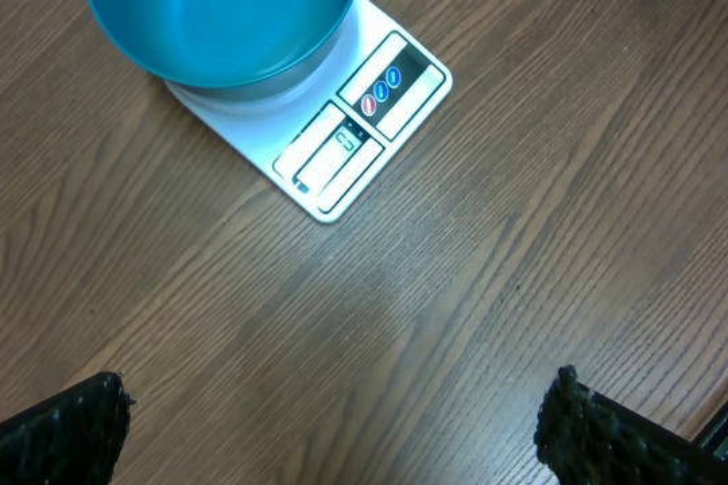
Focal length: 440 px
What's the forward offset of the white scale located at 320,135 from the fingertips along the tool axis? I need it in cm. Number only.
25.6

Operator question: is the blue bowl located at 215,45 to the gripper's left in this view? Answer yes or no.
Yes.

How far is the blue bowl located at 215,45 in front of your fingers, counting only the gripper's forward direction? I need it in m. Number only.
0.276

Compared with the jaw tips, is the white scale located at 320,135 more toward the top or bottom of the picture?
Top.

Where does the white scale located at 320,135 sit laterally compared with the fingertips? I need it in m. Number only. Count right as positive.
-0.015

